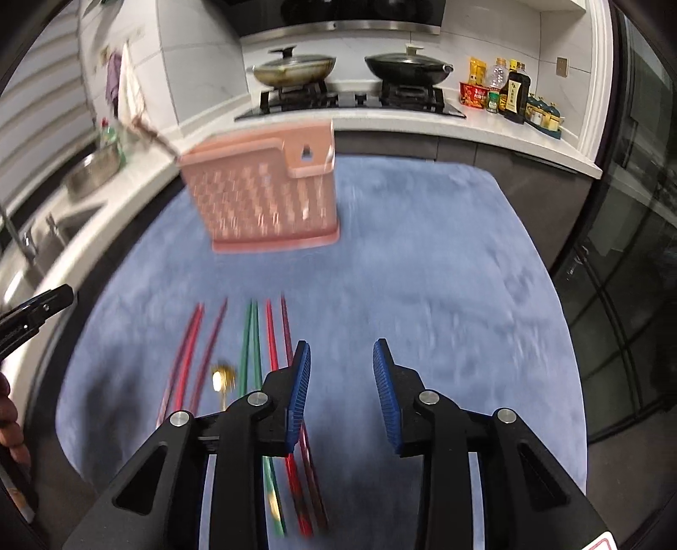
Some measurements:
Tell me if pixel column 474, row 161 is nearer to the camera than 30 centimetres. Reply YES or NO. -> NO
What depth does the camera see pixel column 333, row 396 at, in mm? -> 216 millimetres
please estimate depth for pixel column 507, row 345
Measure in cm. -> 23.0 centimetres
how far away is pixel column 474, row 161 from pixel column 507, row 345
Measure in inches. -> 25.1 inches
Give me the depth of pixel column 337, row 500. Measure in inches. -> 6.1 inches
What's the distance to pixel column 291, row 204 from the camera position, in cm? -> 29.3 centimetres
